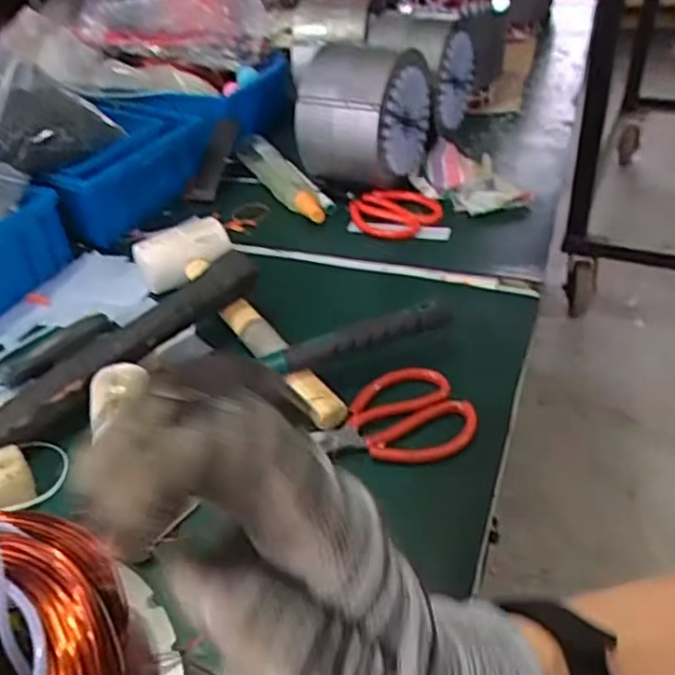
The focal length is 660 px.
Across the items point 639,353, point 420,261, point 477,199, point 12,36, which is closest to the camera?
point 420,261

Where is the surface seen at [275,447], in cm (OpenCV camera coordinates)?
(-1.5, 2.6, 15.7)

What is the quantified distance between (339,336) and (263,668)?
0.371 metres

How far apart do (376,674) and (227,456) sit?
0.065 metres

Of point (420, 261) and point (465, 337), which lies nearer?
point (465, 337)

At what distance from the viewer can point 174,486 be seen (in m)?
0.146

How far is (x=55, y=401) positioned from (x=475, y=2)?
29.85 inches

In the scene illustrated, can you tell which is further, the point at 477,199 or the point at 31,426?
the point at 477,199

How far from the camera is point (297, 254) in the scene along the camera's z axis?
0.691 meters

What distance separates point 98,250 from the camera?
0.726 meters

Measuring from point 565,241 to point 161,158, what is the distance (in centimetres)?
117.6

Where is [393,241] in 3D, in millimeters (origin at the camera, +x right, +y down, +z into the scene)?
(60, -101, 697)

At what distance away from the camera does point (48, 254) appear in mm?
671

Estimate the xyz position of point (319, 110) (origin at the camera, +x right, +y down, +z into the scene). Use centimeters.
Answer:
(-1.9, -24.0, 69.9)

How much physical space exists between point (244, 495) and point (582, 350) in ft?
5.074

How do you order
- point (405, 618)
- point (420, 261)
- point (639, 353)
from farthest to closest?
point (639, 353) > point (420, 261) > point (405, 618)

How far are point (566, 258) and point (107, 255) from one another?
1.254 m

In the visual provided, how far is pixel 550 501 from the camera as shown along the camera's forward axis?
4.247 feet

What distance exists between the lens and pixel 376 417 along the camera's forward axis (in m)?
0.496

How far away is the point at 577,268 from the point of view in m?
1.707

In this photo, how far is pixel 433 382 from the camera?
0.529 m

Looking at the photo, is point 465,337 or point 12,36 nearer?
point 465,337

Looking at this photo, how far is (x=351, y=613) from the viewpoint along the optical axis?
16.4cm
